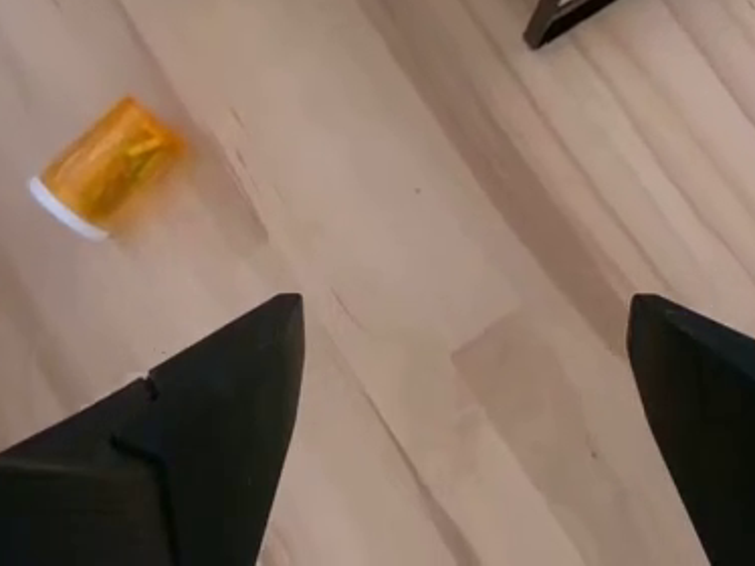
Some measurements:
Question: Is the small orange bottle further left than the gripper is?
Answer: Yes.

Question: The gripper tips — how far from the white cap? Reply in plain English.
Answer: Close to 279 millimeters.

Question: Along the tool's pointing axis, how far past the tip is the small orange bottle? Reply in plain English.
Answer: 223 millimeters ahead.

